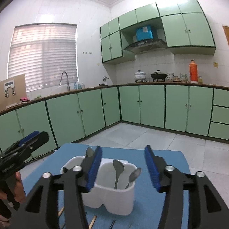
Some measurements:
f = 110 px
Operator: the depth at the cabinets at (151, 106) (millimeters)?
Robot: 1693 millimeters
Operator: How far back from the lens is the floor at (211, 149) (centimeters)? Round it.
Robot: 90 centimeters
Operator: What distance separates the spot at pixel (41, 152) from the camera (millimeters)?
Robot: 1190 millimeters
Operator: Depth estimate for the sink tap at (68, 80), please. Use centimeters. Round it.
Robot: 174 centimeters
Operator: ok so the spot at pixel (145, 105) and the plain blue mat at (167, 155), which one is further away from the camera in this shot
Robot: the spot at pixel (145, 105)
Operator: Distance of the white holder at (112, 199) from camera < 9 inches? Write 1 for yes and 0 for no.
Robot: 1
